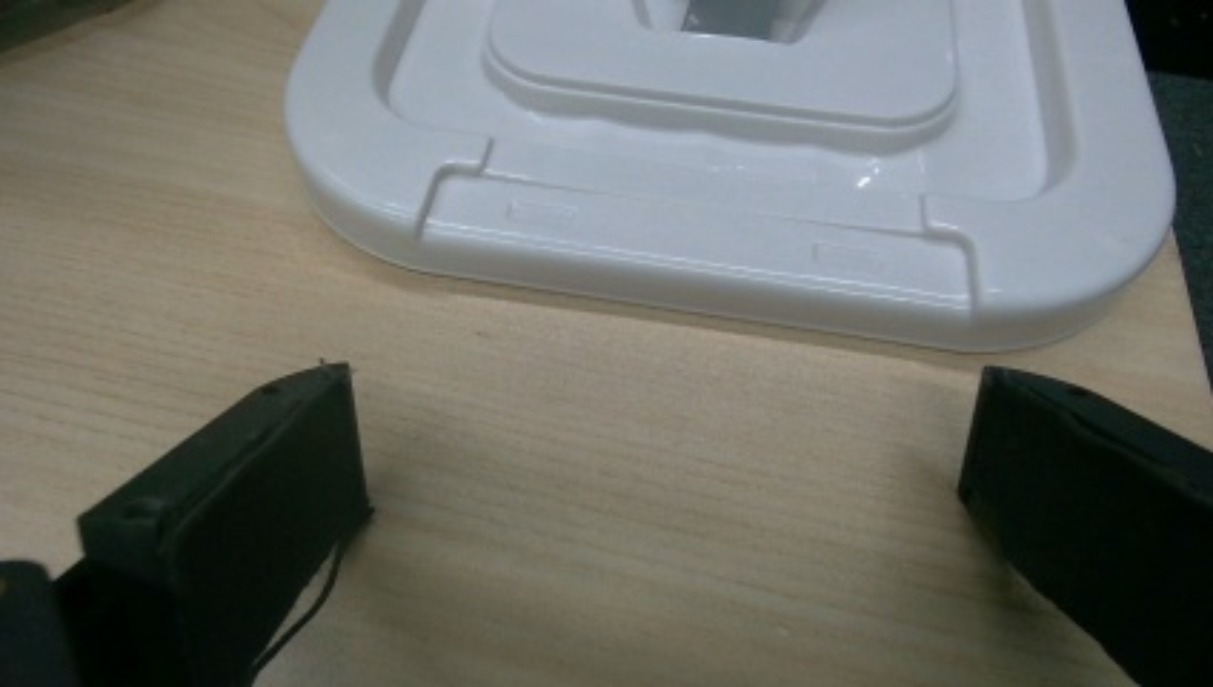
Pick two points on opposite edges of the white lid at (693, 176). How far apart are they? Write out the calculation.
True size ≈ 15.4 cm
Endpoints: (304, 176), (1171, 176)
Apparent size = 1171 - 304 = 867 px
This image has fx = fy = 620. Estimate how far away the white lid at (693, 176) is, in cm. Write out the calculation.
Distance = focal length · true size / apparent size = 620 · 15.4 / 867 = 11.0 cm
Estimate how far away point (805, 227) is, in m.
0.107
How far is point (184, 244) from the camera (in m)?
0.118
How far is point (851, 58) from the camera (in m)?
0.125
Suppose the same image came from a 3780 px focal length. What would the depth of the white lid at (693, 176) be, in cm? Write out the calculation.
Distance = focal length · true size / apparent size = 3780 · 15.4 / 867 = 67.1 cm
